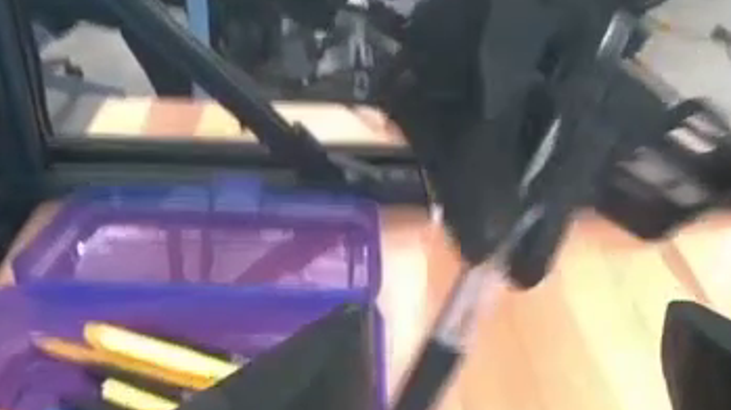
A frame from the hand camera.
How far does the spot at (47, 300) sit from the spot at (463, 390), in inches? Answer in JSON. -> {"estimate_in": 9.3}
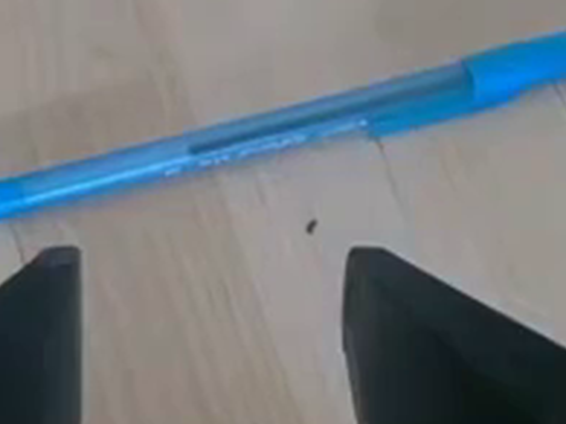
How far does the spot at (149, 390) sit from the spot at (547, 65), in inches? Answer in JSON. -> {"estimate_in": 4.3}
